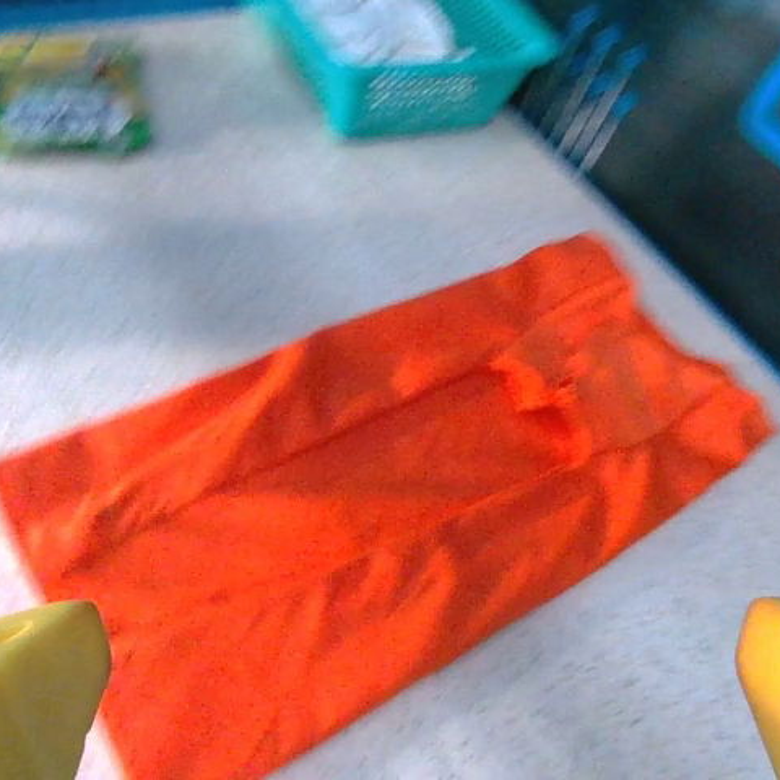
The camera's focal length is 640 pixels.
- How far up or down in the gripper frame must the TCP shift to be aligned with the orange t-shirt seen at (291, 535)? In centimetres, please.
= 18.9 down
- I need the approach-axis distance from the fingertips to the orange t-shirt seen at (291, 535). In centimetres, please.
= 25.9
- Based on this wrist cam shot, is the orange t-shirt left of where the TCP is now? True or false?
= True.
